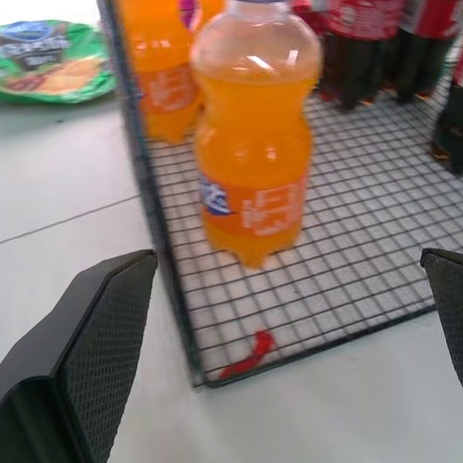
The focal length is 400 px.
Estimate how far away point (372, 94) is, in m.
0.351
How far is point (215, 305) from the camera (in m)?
0.220
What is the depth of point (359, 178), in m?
0.298
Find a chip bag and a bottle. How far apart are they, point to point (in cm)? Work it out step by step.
Chip bag: pixel (40, 61), depth ≈ 38.0 cm
Bottle: pixel (257, 54), depth ≈ 16.2 cm
Offset in the image plane ≈ 22.6 cm
Depth offset = 38.0 - 16.2 = 21.8 cm
Distance = sqrt(offset in the image plane^2 + depth offset^2) = sqrt(22.6^2 + 21.8^2) = 31.4 cm
